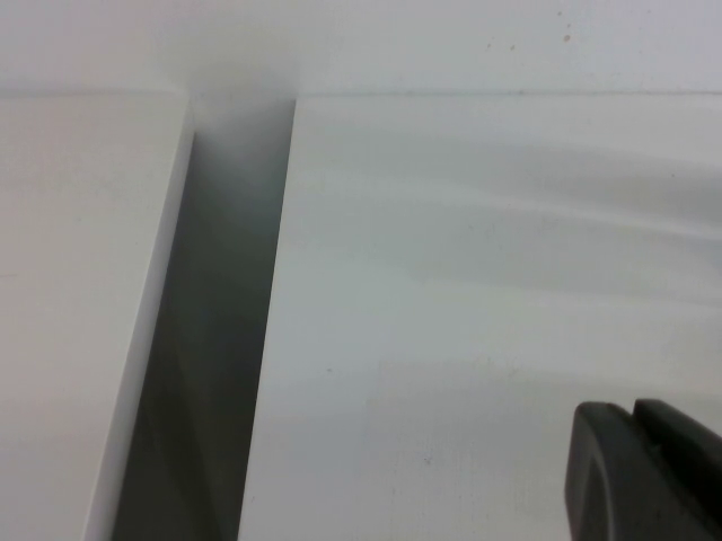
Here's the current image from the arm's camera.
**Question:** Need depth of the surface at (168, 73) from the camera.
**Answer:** 21.1in

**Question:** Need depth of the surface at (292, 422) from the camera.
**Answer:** 12.3in

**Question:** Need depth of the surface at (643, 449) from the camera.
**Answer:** 3.6in

